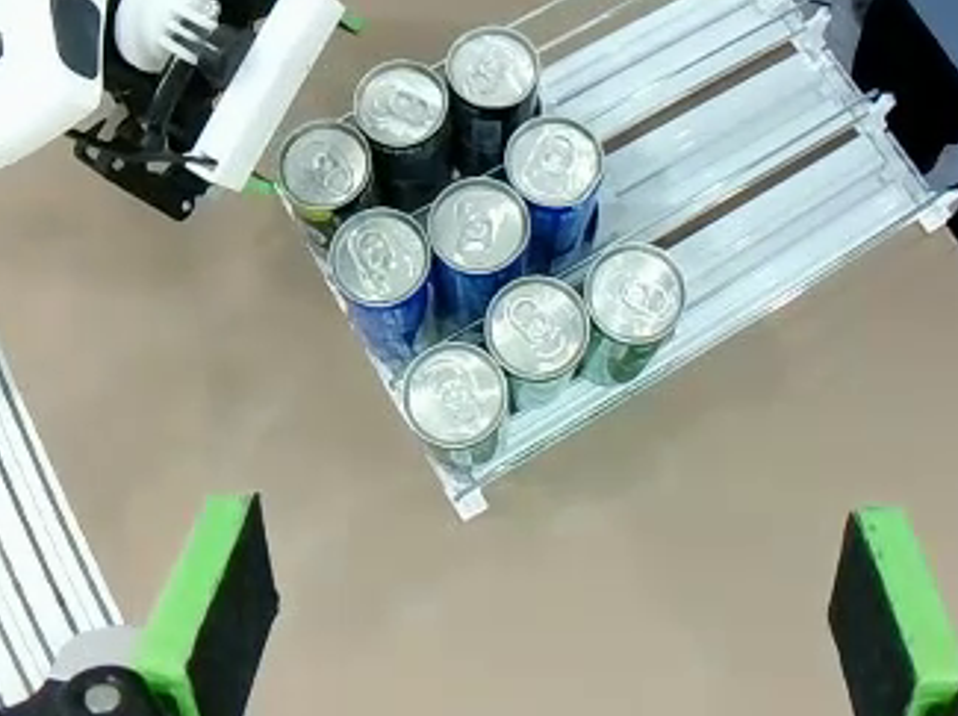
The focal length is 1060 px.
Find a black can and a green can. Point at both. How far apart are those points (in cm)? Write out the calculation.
Black can: at (493, 66), depth ≈ 57.9 cm
Green can: at (638, 293), depth ≈ 52.3 cm
Gap in the image plane ≈ 14.2 cm
Depth gap = 57.9 - 52.3 = 5.6 cm
Straight-line distance = √(gap in the image plane² + depth gap²) = √(14.2² + 5.6²) = 15.3 cm
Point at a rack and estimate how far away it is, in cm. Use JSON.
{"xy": [756, 163], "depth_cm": 69.4}
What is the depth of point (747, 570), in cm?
61.8
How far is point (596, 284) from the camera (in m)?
0.53
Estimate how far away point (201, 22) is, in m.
0.35
